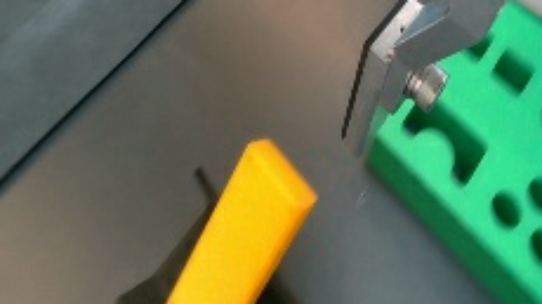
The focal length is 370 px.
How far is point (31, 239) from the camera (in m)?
0.360
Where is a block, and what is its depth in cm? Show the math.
Position in the image: (265, 203)
Edges: (195, 252), (261, 289)
Apparent span = √((261 − 195)² + (289 − 252)²) = 76 px
True span ≈ 5.3 cm
Depth = focal length × true span ÷ apparent span = 370 × 5.3 ÷ 76 = 25.8 cm
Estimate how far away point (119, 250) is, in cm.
35.0
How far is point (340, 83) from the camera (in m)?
0.393
